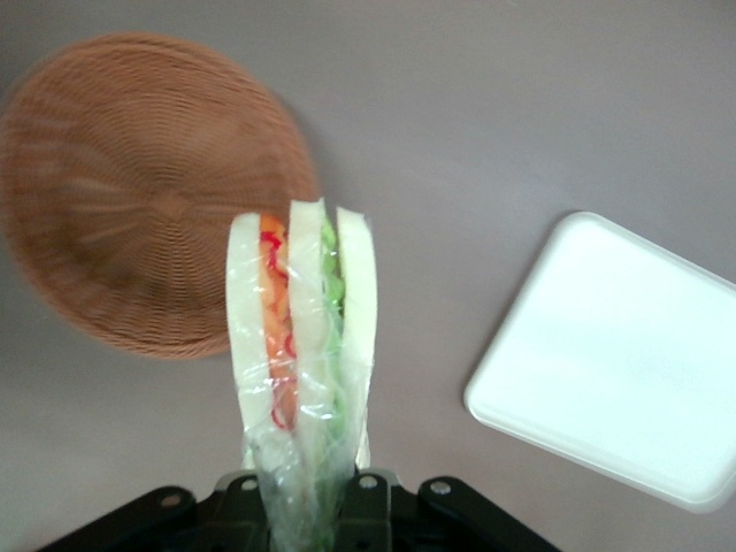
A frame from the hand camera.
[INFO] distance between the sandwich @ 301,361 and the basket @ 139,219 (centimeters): 39
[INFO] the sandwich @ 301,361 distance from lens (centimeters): 13
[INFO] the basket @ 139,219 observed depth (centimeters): 45
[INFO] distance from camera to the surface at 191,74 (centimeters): 39
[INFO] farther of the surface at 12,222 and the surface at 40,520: surface at 40,520
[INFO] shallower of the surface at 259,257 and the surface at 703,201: surface at 259,257
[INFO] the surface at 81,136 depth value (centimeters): 42
